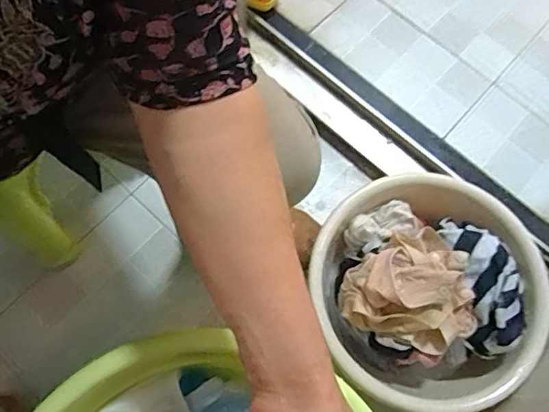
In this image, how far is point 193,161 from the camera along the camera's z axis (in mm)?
332

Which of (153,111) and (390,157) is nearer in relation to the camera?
(153,111)

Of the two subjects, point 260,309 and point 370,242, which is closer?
point 260,309

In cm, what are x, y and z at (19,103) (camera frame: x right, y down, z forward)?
(-15.6, -6.3, 31.7)

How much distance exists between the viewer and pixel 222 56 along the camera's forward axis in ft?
1.047

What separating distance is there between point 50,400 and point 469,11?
0.928m

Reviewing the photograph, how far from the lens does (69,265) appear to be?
0.798 meters

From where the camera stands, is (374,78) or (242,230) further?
(374,78)

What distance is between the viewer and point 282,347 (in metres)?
0.332

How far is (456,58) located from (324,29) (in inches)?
9.49

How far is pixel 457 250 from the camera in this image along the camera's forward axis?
68.9cm

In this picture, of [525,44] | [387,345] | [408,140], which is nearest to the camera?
[387,345]

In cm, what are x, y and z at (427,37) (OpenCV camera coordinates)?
(27.2, -29.9, 92.0)

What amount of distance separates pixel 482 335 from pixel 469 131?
0.360 m

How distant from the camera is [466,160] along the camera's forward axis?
0.847 meters

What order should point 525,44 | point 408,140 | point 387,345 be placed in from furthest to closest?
point 525,44, point 408,140, point 387,345

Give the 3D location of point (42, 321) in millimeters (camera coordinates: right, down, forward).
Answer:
(-349, 173, 777)

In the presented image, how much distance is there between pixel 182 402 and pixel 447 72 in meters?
0.707

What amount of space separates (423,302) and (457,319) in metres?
0.052

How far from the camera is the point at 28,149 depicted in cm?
43.2

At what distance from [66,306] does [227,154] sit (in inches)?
22.31

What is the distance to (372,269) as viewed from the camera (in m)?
0.667

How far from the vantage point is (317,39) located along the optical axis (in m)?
0.916
